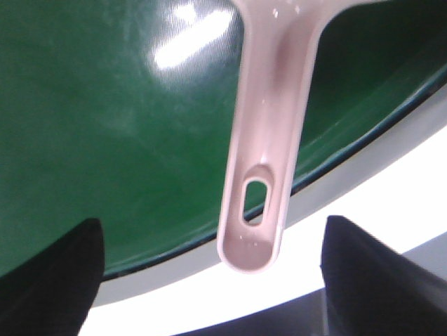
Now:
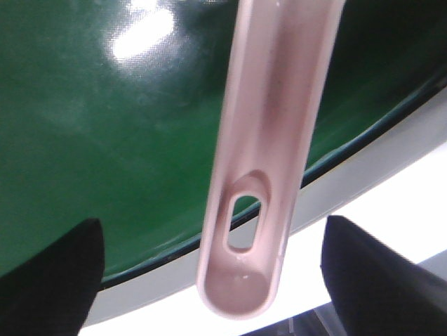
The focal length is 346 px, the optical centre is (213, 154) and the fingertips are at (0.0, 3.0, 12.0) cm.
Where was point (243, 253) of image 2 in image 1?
[255, 226]
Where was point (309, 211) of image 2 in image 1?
[314, 202]
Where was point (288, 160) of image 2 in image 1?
[285, 151]
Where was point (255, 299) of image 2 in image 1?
[261, 260]
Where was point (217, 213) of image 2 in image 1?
[232, 191]
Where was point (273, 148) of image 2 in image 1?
[273, 145]
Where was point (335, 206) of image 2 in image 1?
[336, 195]
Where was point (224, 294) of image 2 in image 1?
[238, 255]
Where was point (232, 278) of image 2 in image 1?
[245, 245]
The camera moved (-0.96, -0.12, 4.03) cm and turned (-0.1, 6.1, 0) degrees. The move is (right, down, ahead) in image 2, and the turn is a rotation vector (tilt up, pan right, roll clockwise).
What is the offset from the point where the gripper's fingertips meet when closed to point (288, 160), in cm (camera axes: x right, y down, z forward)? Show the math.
Match in image 1: (285, 151)
Lens distortion: small
With the camera's turn undone = (285, 151) rotated by (0.1, -6.1, 0) degrees = (247, 150)
Shift in x = 247 - 288 = -41 px
Pixels from centre = 247 - 213 = 34 px
Depth = (focal length * move right - pixels from centre * move ahead) / shift = (346 * (-0.96) - 34 * 4.03) / (-41) = (-332.16 - 137.02) / (-41) = -469.18 / (-41) = 11.4 cm
Right of the camera = (x - centre x) * depth / focal length = (288 - 213) * 11.4 / 346 = 2.5 cm
Down from the camera = (y - centre y) * depth / focal length = (160 - 154) * 11.4 / 346 = 0.2 cm
Offset = (right, down, depth) - fingertips = (2.5, 0.2, 11.4) - (0.0, 3.0, 12.0) = (2.5, -2.8, -0.6) cm
If I closed now, would that point be between the fingertips? no
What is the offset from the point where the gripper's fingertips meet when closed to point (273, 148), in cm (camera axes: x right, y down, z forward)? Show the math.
Match in image 1: (273, 145)
Lens distortion: small
With the camera's turn undone = (273, 145) rotated by (0.1, -6.1, 0) degrees = (236, 145)
Shift in x = 236 - 273 = -37 px
Pixels from centre = 236 - 213 = 23 px
Depth = (focal length * move right - pixels from centre * move ahead) / shift = (346 * (-0.96) - 23 * 4.03) / (-37) = (-332.16 - 92.69) / (-37) = -424.85 / (-37) = 11.5 cm
Right of the camera = (x - centre x) * depth / focal length = (273 - 213) * 11.5 / 346 = 2.0 cm
Down from the camera = (y - centre y) * depth / focal length = (148 - 154) * 11.5 / 346 = -0.2 cm
Offset = (right, down, depth) - fingertips = (2.0, -0.2, 11.5) - (0.0, 3.0, 12.0) = (2.0, -3.2, -0.5) cm
If I closed now, would that point be between the fingertips? no
